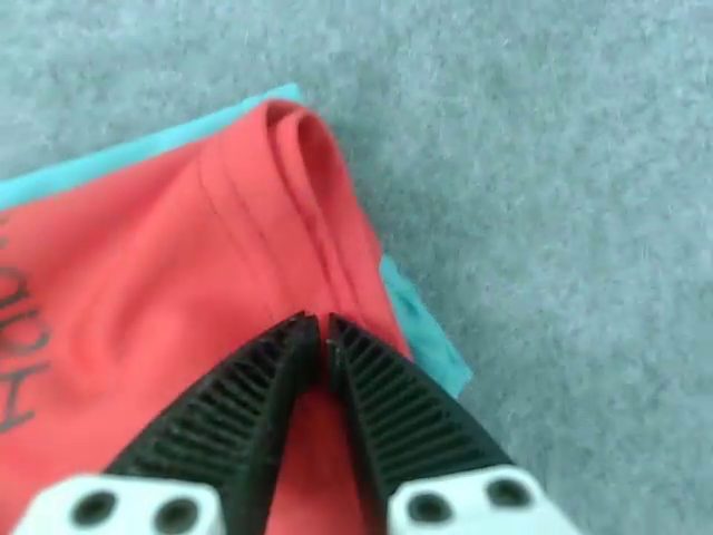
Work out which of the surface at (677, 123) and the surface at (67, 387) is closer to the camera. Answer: surface at (67, 387)
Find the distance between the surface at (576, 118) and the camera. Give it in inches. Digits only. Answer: 7.3
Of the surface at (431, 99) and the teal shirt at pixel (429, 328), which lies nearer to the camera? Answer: teal shirt at pixel (429, 328)
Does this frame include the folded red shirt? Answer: Yes
